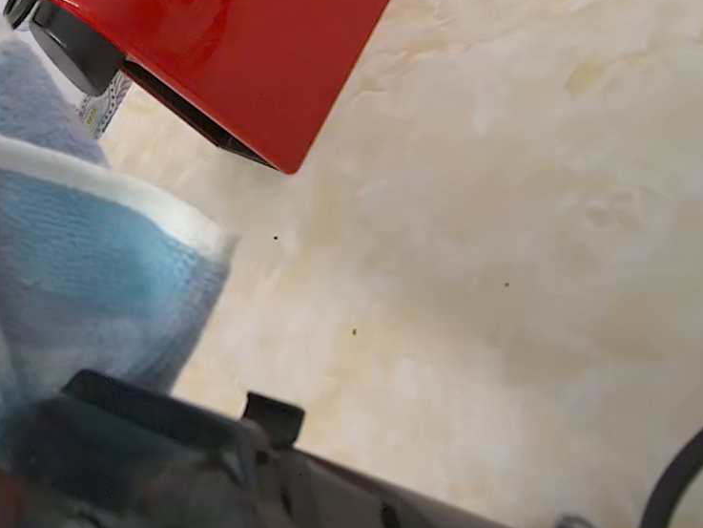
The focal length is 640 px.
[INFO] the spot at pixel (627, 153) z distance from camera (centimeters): 31.8
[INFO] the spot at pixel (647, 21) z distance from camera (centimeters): 33.7
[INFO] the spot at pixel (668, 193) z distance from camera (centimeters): 30.2
